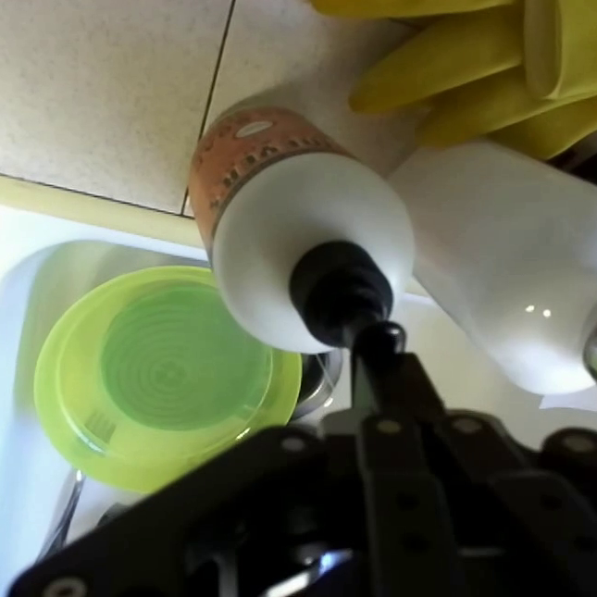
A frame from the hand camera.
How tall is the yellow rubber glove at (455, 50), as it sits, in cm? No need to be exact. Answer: Approximately 4 centimetres
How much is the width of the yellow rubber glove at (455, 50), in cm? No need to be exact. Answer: Approximately 3 centimetres
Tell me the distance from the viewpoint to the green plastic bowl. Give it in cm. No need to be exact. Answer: Approximately 49 centimetres
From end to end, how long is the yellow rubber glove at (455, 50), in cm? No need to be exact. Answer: Approximately 7 centimetres
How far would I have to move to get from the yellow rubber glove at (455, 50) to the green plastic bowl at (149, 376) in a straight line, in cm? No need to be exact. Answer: Approximately 31 centimetres
